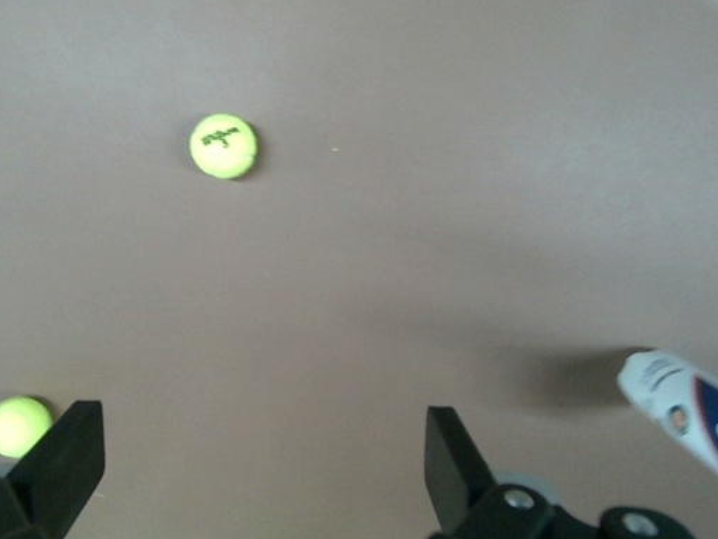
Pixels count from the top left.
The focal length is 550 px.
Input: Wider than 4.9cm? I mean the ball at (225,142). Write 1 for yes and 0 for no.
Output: 1
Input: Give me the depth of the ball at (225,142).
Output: 57.2cm.
